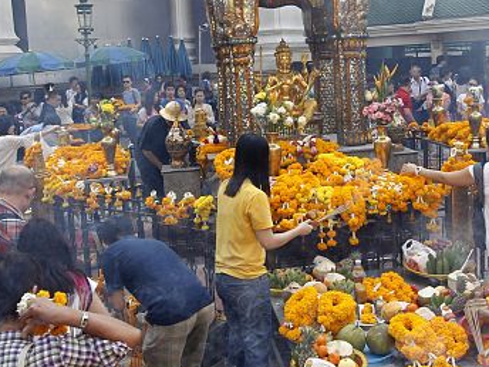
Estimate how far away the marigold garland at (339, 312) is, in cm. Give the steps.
Edges: (334, 290), (334, 333)
True span ≈ 28.2 cm
Span in pixels = 333 - 290 = 43 px
Focal length ≈ 680 px
Distance from the camera = focal length × true span / span in pixels = 680 × 28.2 / 43 = 446.0 cm
